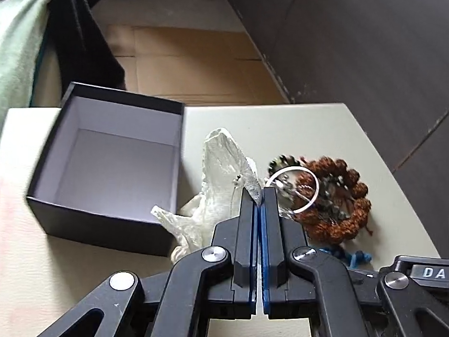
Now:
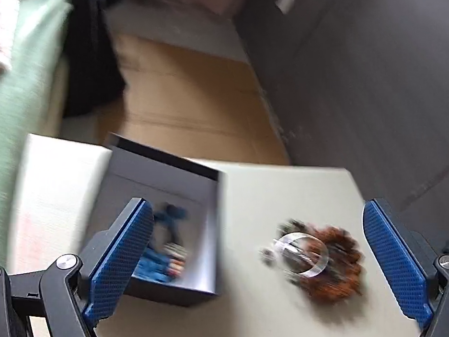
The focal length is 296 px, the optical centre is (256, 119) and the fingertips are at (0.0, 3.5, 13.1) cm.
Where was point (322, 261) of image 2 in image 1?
[315, 194]
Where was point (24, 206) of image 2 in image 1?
out of view
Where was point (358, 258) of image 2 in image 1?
[364, 191]
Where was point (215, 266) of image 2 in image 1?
[176, 201]
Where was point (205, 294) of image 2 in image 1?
[153, 226]
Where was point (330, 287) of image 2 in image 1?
[330, 225]
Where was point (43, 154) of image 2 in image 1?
[17, 123]
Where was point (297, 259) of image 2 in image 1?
[287, 195]
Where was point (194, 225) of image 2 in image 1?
[165, 168]
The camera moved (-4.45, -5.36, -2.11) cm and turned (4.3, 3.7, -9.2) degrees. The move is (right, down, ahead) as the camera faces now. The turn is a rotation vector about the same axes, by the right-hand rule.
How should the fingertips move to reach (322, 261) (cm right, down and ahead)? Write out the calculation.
In image 1: (315, 194)
Lens distortion: too large to triangulate
Estimated depth ~ 27.7 cm
Right of the camera ~ 6.9 cm
Down from the camera ~ 14.9 cm
Offset = (right, down, depth) - fingertips = (6.9, 14.9, 27.7) - (0.0, 3.5, 13.1) = (6.9, 11.4, 14.6) cm
Between the fingers? no
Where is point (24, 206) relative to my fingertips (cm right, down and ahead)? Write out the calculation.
In image 1: out of view, so can't triangulate
Estimated depth ~ 18.8 cm
Right of the camera ~ -19.9 cm
Down from the camera ~ 7.5 cm
Offset = (right, down, depth) - fingertips = (-19.9, 7.5, 18.8) - (0.0, 3.5, 13.1) = (-19.9, 4.0, 5.7) cm
Between the fingers? no
